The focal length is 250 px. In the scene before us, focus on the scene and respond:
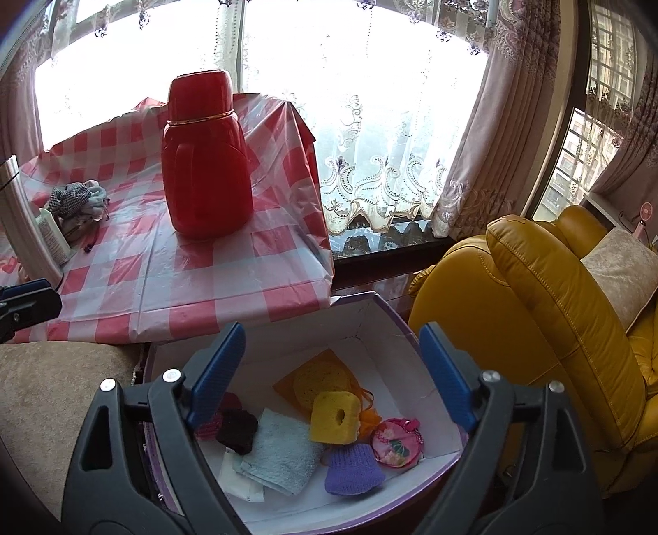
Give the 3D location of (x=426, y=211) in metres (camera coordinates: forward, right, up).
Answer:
(1.260, 0.496, 0.232)

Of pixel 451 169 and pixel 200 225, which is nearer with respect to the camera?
pixel 200 225

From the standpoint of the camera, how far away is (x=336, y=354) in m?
0.372

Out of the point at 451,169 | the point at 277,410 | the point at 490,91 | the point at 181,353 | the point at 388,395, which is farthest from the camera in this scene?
the point at 451,169

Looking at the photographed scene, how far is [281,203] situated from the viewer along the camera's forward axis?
404mm

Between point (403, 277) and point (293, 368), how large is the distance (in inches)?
40.03

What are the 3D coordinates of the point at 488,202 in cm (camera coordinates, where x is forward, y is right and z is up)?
(105.7, 76.6, 26.1)

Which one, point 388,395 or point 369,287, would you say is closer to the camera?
point 388,395

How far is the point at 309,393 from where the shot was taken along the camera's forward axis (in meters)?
0.306

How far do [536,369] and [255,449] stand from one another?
1.585ft

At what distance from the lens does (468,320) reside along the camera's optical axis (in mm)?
486

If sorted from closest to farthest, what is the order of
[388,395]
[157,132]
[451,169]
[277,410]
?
[277,410] → [388,395] → [157,132] → [451,169]

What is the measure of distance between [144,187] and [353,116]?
26.28 inches

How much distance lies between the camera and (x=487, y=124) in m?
0.774

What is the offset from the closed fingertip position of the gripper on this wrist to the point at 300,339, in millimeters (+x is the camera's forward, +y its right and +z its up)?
(218, -48, -83)

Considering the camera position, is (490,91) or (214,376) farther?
(490,91)

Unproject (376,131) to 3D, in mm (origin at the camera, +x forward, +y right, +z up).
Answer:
(828, 160, 450)

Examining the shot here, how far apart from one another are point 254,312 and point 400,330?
17.6cm

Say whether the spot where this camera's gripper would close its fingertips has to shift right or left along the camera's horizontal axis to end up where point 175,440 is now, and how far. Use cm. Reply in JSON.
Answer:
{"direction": "left", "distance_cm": 4.1}

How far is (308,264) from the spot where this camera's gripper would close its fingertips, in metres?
0.190

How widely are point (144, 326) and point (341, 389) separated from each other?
0.258 metres

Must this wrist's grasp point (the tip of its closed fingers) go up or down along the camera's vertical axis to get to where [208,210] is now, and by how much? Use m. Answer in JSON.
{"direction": "up", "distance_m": 0.096}

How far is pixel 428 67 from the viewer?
692 mm

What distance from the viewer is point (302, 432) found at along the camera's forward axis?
0.258 metres

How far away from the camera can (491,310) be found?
16.86 inches

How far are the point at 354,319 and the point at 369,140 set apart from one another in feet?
2.359

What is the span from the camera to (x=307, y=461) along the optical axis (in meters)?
0.229
